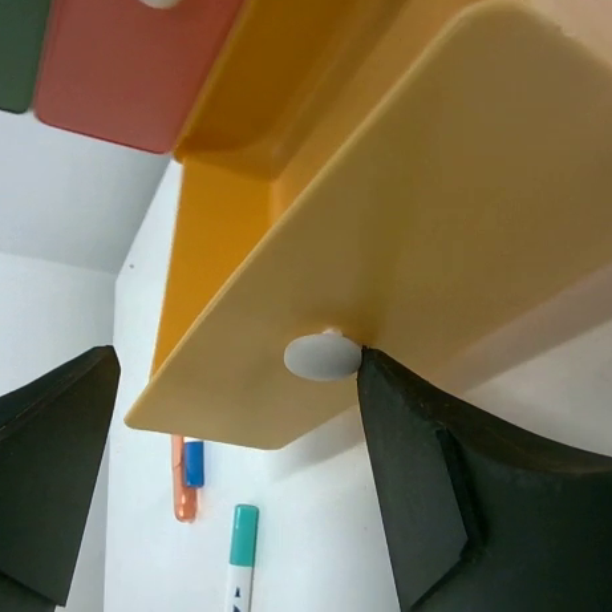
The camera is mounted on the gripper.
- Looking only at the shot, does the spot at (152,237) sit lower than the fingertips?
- No.
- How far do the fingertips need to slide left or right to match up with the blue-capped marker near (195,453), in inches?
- Left 1.4 in.
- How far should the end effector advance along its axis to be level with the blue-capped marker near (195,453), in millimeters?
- 70 mm.
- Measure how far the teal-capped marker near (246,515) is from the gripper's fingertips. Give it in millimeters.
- 172 mm.
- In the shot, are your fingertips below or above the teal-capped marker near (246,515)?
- Above.
